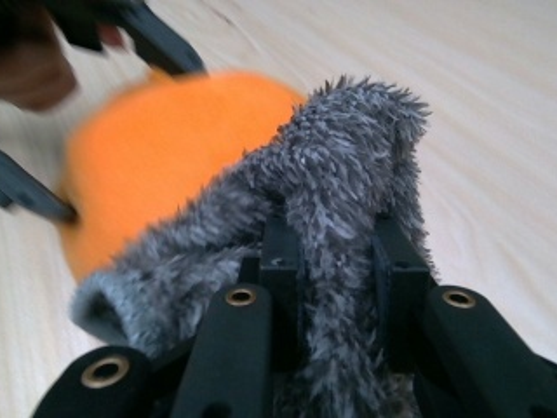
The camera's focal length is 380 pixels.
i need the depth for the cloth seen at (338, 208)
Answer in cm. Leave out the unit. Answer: 8.6
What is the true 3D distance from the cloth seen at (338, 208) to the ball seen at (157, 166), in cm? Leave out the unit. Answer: 7.1
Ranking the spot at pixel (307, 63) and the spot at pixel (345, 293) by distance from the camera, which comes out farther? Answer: spot at pixel (307, 63)
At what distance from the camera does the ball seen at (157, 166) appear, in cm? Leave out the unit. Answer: 12.9
